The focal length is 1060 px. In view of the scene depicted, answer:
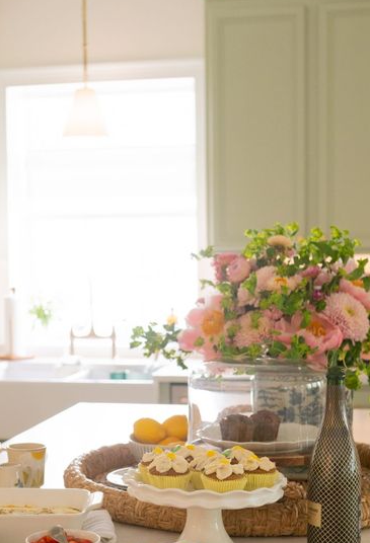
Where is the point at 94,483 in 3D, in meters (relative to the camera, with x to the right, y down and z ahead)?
(-0.17, 0.41, 2.02)

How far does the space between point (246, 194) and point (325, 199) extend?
0.33 metres

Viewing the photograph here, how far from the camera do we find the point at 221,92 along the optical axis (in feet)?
15.0

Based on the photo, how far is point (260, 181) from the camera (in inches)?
180

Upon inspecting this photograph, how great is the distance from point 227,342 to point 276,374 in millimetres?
108

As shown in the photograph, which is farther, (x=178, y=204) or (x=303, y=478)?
(x=178, y=204)

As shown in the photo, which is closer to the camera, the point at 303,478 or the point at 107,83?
the point at 303,478

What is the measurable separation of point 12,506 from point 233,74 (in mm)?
3085

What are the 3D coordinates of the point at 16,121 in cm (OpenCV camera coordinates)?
(-82, -73, 521)

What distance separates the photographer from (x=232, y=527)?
5.99 feet

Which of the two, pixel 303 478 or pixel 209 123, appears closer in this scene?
pixel 303 478

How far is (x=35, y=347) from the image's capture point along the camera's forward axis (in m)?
5.15

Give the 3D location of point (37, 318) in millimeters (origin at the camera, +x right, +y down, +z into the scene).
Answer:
(-732, 232, 5220)

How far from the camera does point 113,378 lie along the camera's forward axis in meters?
4.80

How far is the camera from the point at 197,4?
4.95 meters

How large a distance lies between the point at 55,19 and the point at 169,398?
1.97 meters

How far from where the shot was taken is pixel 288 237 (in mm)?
2060

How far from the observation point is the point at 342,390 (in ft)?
5.60

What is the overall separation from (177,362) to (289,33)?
9.12 feet

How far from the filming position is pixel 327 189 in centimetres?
450

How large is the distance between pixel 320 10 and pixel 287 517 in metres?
3.10
